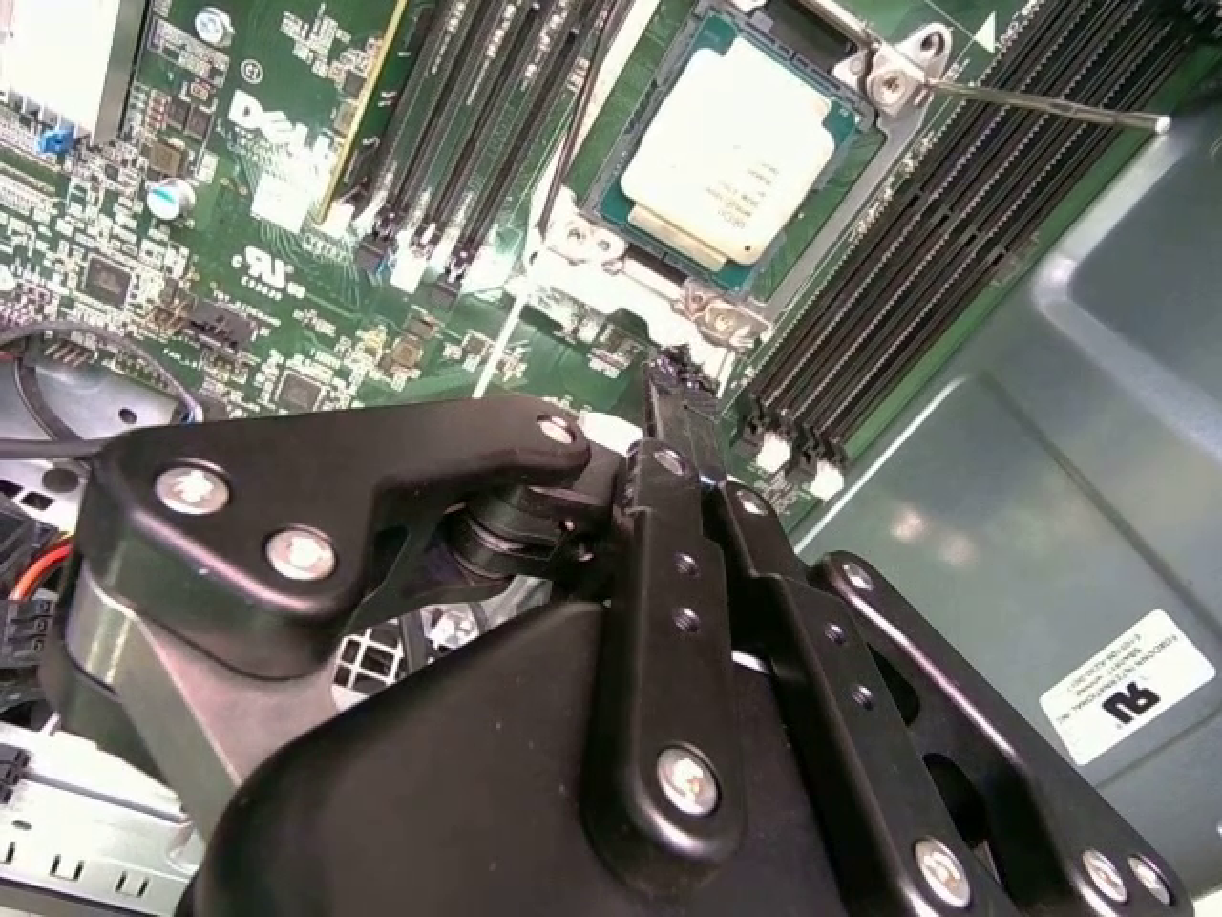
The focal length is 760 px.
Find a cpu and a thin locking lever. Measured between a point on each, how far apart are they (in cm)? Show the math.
Cpu: pixel (737, 163), depth ≈ 18.6 cm
Thin locking lever: pixel (1070, 109), depth ≈ 13.6 cm
Difference across the image ≈ 5.3 cm
Depth difference = 18.6 - 13.6 = 5.0 cm
Distance = √(difference across the image² + depth difference²) = √(5.3² + 5.0²) = 7.3 cm
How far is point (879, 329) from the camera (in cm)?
21.7
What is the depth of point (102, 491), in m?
0.066
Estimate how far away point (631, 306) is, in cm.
20.3
